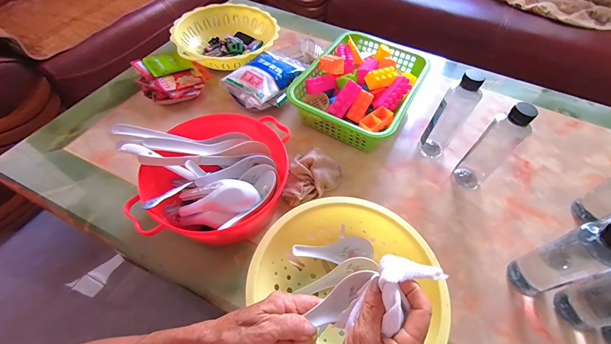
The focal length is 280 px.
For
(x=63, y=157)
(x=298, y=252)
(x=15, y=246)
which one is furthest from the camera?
(x=15, y=246)

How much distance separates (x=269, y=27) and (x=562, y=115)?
2.428 ft

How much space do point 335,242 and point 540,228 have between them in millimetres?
360

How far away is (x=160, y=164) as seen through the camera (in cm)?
42.7

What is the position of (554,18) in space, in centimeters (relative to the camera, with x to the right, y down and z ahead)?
(90.8, -56.0, 103.0)

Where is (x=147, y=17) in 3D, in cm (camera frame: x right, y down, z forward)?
(-58.4, -57.1, 107.7)

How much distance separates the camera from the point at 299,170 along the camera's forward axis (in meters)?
0.498

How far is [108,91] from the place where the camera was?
0.652 m

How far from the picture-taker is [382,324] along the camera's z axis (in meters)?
0.258

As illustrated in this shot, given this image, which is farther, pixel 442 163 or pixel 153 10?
pixel 153 10

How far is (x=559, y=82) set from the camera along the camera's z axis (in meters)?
1.041

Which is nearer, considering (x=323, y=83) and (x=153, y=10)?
(x=323, y=83)

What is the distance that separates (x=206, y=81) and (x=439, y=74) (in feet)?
1.835

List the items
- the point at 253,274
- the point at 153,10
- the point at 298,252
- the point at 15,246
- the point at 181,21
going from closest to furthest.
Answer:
the point at 253,274 → the point at 298,252 → the point at 181,21 → the point at 15,246 → the point at 153,10

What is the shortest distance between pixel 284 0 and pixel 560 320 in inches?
60.00

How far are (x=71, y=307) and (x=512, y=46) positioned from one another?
5.857ft

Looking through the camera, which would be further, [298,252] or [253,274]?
[298,252]

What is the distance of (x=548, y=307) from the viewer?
407 mm

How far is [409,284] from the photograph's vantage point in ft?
0.887

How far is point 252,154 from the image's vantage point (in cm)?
47.3

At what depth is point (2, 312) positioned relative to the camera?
857mm

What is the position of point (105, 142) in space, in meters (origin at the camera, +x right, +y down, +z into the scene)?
(-0.386, -0.056, 0.560)

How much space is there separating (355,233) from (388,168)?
0.172 metres
